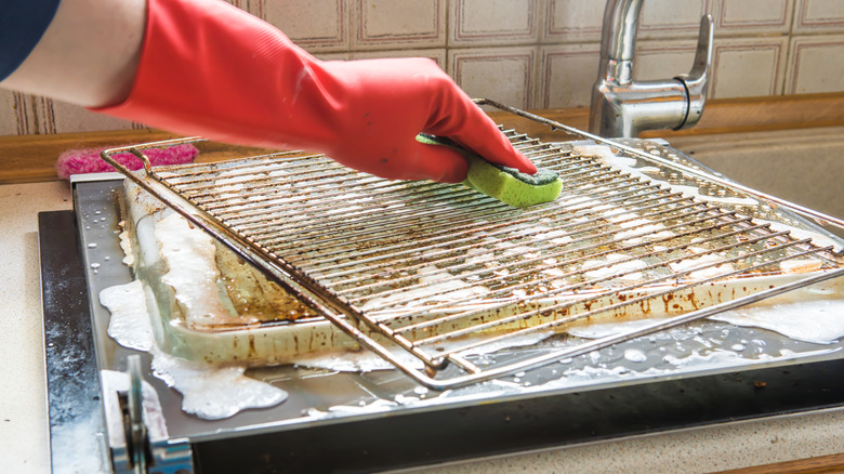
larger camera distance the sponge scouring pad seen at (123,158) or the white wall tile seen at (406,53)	white wall tile
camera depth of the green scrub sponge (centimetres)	84.0
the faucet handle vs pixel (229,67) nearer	pixel (229,67)
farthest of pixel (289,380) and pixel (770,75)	pixel (770,75)
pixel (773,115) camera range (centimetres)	126.1
